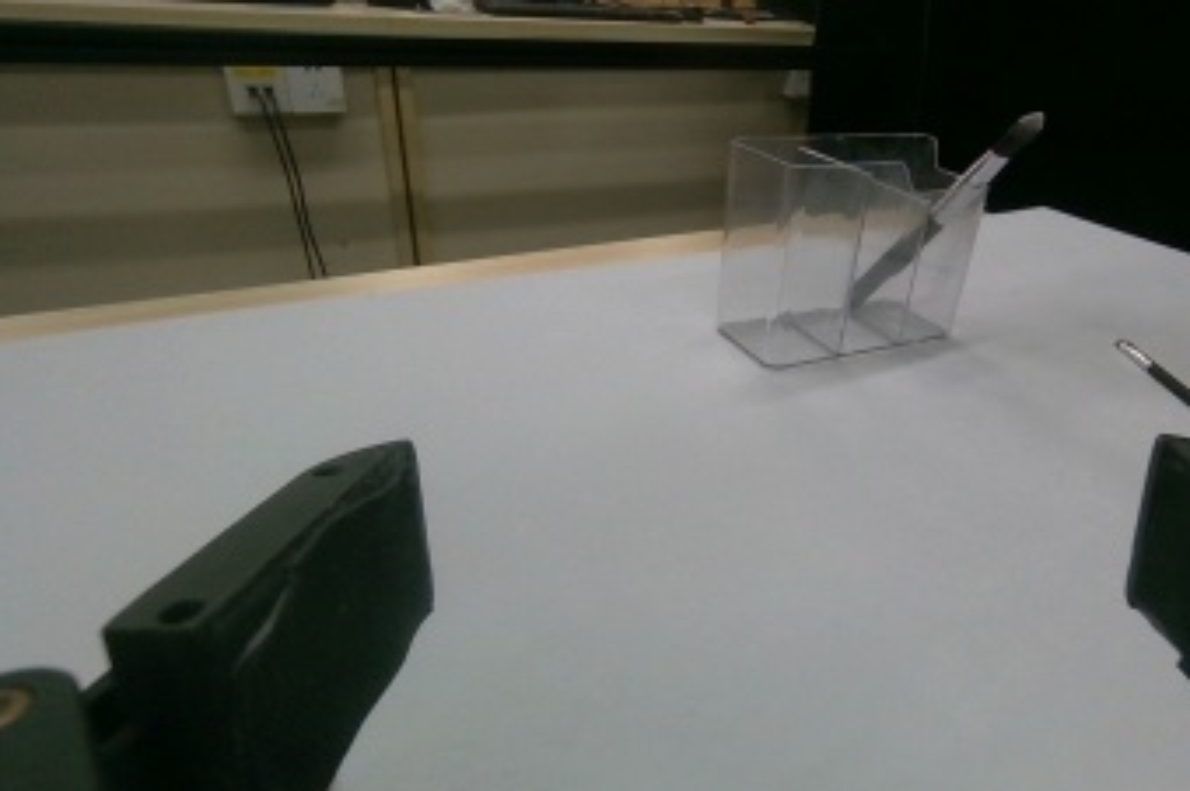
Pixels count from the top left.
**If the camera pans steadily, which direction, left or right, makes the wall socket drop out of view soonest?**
right

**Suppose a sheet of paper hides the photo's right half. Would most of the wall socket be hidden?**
no

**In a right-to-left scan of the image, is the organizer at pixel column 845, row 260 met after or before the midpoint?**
before

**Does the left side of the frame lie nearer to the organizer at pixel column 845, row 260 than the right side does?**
no

